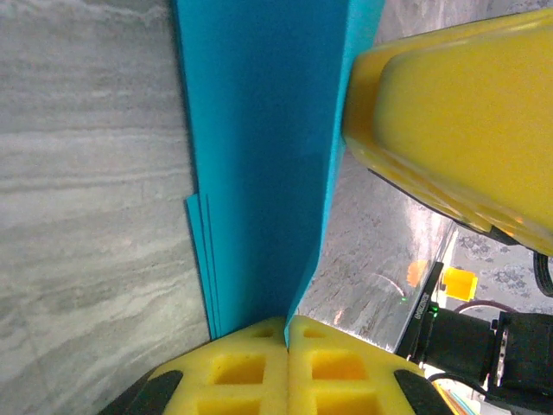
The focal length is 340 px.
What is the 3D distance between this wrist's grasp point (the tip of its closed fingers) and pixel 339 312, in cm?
6.4

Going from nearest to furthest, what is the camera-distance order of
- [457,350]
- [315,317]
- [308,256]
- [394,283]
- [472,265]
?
[308,256]
[315,317]
[394,283]
[457,350]
[472,265]

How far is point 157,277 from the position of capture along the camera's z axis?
0.063 m

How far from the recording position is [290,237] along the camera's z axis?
0.075 m

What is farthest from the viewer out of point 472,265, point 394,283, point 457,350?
point 472,265

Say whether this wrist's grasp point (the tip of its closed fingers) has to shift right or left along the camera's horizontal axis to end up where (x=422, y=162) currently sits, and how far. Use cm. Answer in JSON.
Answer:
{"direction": "right", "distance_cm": 2.2}

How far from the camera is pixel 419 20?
178 millimetres

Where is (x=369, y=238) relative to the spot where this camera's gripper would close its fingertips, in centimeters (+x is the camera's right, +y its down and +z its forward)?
(4.3, -2.0, 7.6)

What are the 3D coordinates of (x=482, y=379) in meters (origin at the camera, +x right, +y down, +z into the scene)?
(0.188, 0.159, 0.312)

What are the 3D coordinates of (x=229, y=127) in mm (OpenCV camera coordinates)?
(-10, -15, 64)

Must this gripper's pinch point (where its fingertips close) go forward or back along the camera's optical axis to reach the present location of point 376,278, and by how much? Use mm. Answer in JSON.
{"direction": "forward", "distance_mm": 101}

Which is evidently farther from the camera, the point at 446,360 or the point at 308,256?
the point at 446,360

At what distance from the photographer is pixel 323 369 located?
0.072 m

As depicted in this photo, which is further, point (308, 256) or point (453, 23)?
point (453, 23)

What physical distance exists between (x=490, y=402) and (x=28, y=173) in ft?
1.276

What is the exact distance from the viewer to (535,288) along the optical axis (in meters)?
0.576

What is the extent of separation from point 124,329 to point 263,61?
52 millimetres

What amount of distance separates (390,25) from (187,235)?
130mm

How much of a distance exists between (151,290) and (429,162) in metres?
0.053

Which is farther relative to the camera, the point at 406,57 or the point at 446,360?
the point at 446,360

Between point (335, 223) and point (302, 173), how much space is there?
0.066 m

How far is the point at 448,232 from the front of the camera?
47.5cm

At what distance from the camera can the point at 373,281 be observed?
0.623 ft

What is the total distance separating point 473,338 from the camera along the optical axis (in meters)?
0.325

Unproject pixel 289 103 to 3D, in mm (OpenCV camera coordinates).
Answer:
(1, -19, 61)

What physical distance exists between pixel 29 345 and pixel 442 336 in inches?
14.38

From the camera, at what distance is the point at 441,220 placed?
1.301 feet
